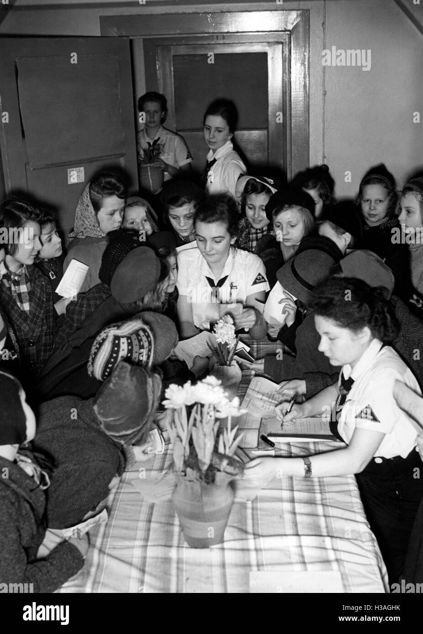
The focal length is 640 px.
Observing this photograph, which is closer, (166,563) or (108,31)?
(166,563)

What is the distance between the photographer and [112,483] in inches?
79.6

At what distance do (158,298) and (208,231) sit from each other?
0.85 m

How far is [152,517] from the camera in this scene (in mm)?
1880

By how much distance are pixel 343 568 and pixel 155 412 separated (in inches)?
27.1

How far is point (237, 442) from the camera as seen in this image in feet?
5.83

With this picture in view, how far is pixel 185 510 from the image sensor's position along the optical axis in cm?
171

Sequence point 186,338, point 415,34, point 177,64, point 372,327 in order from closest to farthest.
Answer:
point 372,327 → point 186,338 → point 415,34 → point 177,64

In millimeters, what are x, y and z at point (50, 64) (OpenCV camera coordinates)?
(-1159, -1818, 4562)

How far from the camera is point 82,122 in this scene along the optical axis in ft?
15.9

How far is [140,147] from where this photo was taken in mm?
5805

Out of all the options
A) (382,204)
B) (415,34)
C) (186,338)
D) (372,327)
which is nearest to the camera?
(372,327)

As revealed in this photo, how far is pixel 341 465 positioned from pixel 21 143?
135 inches

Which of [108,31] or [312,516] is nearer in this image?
[312,516]

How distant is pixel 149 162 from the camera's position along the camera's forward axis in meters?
5.76

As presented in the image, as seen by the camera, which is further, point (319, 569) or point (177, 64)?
point (177, 64)

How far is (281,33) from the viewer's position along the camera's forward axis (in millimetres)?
5328

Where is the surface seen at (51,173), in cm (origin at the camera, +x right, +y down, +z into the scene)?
(-118, -106, 469)

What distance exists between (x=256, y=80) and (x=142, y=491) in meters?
5.45

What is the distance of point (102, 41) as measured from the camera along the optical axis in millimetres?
4930

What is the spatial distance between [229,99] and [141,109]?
51.4 inches

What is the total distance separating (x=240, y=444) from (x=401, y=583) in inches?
29.3

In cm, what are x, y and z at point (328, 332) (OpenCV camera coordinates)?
(39, 5, 210)
